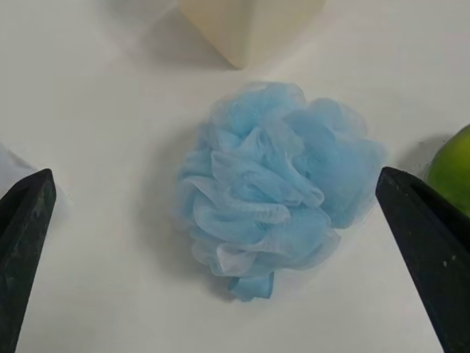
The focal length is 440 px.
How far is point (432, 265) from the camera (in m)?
0.097
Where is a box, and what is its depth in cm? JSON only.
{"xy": [254, 6], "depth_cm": 29.8}
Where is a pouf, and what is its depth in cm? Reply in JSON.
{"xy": [277, 185], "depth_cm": 25.8}
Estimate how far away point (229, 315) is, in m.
0.342
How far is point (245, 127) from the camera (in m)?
0.281
